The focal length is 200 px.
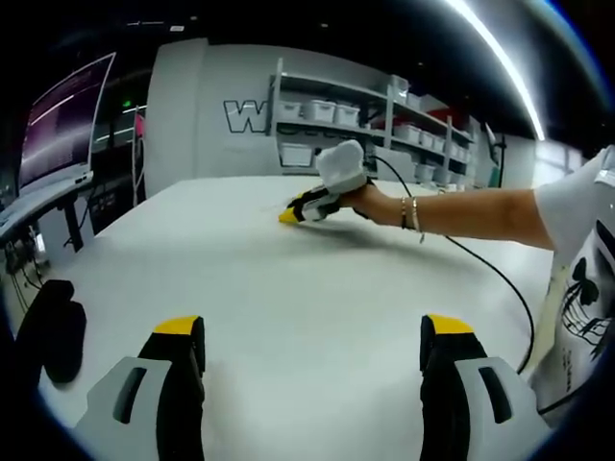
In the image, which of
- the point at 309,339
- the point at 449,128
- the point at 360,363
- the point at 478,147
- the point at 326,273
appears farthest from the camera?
the point at 478,147

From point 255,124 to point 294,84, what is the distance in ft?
2.49

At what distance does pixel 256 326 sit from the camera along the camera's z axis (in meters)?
0.16

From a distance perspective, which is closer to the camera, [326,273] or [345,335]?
[345,335]

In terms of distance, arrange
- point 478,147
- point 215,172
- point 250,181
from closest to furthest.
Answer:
point 250,181 → point 215,172 → point 478,147

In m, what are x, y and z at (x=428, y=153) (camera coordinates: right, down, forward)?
(2.137, -1.434, 3.109)

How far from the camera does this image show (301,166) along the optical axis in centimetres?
249.9

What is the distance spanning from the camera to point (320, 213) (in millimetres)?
350

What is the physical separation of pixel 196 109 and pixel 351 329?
278.6cm

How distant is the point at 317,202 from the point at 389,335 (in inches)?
9.77

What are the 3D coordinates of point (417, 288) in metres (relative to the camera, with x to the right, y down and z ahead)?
(0.128, 0.070, 0.217)

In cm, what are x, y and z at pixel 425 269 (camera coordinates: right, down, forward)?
(16.4, 5.5, 25.9)

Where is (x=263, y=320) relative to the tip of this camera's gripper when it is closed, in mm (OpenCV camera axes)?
(-40, 28, 40)

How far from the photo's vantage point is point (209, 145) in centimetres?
225.6

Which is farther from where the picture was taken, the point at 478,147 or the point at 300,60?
the point at 478,147

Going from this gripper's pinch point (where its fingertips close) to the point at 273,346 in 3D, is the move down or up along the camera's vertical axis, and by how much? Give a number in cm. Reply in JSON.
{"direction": "down", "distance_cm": 3.9}

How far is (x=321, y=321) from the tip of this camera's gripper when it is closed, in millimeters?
55

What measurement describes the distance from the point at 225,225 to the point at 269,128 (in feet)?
8.29

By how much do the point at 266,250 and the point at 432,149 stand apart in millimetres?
3440

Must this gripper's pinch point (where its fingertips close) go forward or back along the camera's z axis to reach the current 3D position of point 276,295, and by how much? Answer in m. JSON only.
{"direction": "forward", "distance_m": 0.074}

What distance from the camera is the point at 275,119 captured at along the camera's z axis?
1923mm

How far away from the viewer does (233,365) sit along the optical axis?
0.12 metres

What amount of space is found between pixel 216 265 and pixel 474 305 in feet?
1.07

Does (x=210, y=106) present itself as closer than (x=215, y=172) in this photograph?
No

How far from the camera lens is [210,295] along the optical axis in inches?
7.24

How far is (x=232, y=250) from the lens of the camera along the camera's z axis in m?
0.28

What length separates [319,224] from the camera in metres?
0.41
